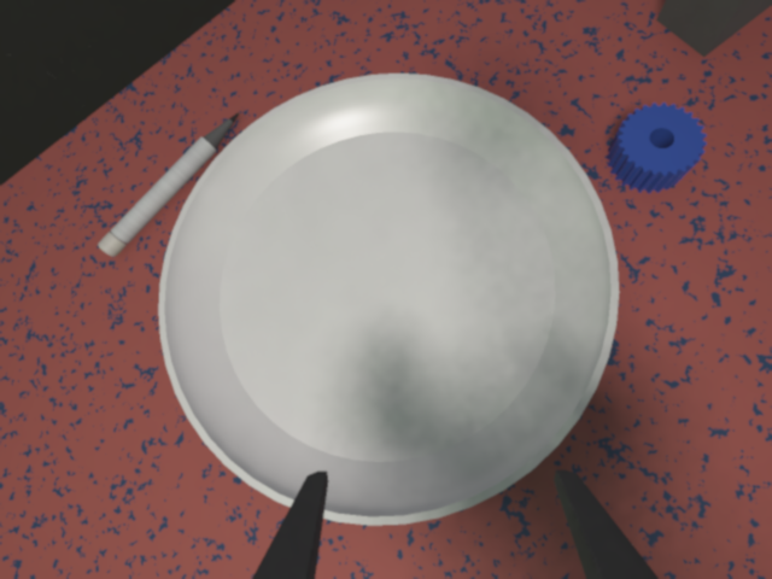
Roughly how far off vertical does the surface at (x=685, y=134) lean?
90°
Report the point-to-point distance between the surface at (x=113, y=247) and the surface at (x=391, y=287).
17.4 cm
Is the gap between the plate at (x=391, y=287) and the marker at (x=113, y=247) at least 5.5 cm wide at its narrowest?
no
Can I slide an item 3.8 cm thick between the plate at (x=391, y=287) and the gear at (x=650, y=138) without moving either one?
no
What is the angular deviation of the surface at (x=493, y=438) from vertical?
57°
